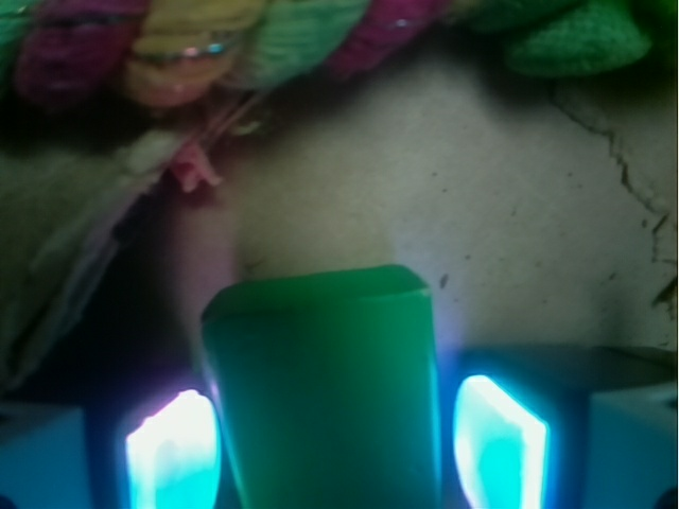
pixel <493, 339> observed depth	8 cm
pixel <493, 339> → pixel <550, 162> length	4 cm
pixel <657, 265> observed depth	8 cm
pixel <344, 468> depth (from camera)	6 cm
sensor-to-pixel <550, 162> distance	8 cm
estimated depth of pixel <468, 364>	8 cm
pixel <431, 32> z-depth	7 cm
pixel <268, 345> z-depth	6 cm
